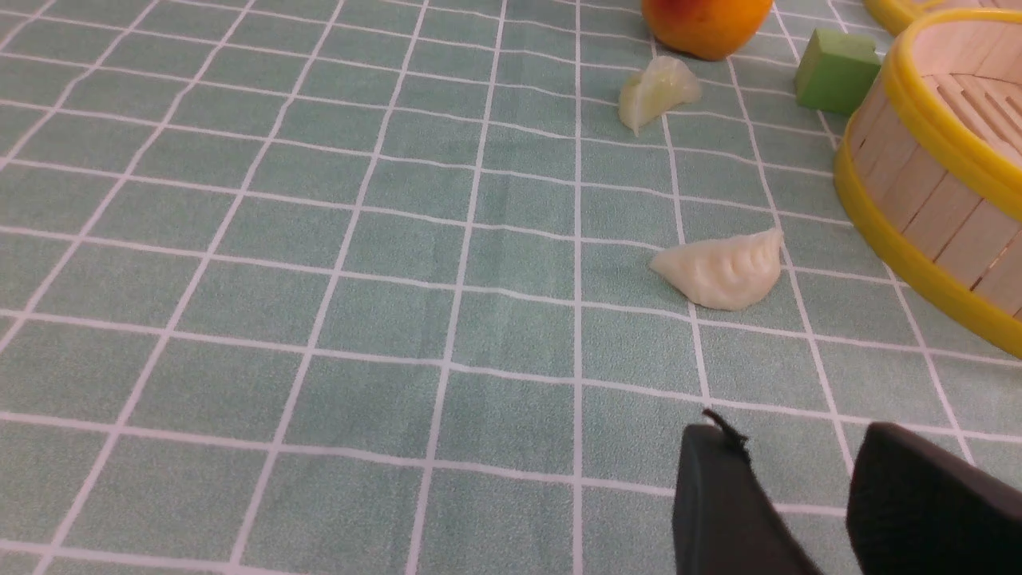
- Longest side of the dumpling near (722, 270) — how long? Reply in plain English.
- Around 0.047 meters long.
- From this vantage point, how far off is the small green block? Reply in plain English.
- About 0.401 meters.
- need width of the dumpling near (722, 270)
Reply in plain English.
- The dumpling near (722, 270): about 0.030 meters.
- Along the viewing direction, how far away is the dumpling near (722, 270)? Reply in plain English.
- That's 0.292 meters.
